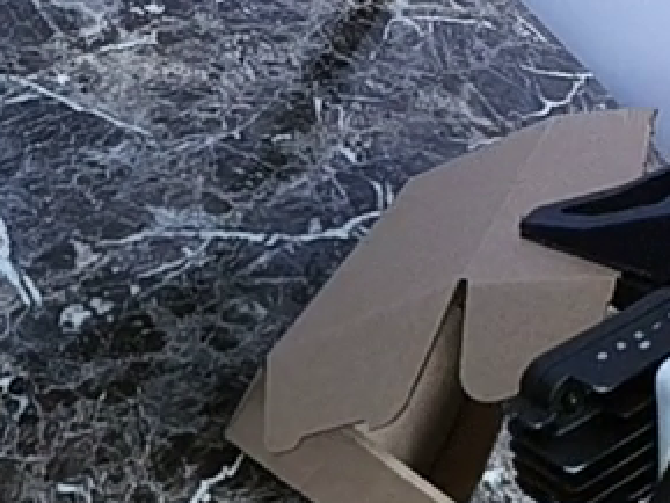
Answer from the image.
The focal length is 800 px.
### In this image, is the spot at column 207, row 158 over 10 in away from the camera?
yes

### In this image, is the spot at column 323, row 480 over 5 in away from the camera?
yes

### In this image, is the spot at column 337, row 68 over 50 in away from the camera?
no

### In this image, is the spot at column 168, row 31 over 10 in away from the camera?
yes

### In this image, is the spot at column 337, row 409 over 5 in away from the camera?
yes

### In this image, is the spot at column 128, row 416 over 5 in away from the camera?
yes

